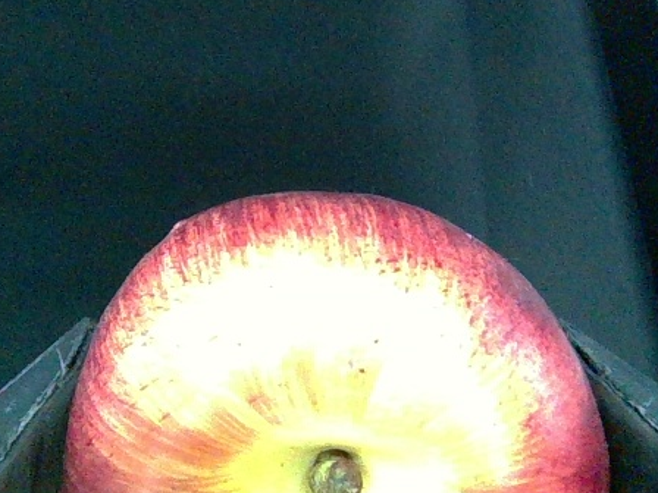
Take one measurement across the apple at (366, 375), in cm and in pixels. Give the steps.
Physical span ≈ 6.6 cm
Endpoints: (81, 375), (585, 375)
Span in the image = 585 − 81 = 504 px
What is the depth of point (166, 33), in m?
0.473
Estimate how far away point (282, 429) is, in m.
0.068
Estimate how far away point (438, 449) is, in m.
0.068
